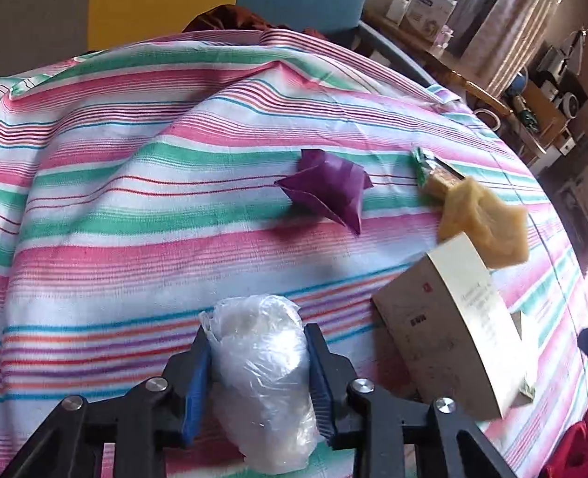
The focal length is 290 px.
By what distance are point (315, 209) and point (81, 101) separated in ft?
0.68

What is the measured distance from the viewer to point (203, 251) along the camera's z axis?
5.50 inches

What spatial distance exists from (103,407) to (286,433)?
0.06 m

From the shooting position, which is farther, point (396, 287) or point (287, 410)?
point (396, 287)

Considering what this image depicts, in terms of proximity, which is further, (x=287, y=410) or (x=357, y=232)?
(x=357, y=232)

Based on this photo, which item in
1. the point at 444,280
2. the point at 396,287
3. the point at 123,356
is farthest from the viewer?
the point at 396,287

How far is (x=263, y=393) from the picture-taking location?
0.283ft

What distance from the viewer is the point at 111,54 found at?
17.1cm

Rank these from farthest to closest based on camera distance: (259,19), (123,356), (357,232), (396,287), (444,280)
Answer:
1. (259,19)
2. (357,232)
3. (396,287)
4. (444,280)
5. (123,356)

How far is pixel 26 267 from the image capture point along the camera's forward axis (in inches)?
3.51

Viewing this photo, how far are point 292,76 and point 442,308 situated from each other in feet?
0.79

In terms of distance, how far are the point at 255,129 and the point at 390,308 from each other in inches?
6.12

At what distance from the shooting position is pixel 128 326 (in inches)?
4.16

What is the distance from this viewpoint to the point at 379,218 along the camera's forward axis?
0.656 feet

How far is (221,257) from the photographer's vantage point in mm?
142

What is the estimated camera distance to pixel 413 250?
197 millimetres

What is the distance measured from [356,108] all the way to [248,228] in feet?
0.67

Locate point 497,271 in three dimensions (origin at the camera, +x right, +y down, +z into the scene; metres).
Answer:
(0.202, 0.028, 0.229)

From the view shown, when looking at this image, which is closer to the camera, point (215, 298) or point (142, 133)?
point (215, 298)

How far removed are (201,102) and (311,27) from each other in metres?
0.68

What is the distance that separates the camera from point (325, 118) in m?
0.25

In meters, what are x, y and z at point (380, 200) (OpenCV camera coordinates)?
(0.067, -0.030, 0.211)

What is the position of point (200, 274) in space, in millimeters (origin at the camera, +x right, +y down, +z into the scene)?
(-45, 17, 133)
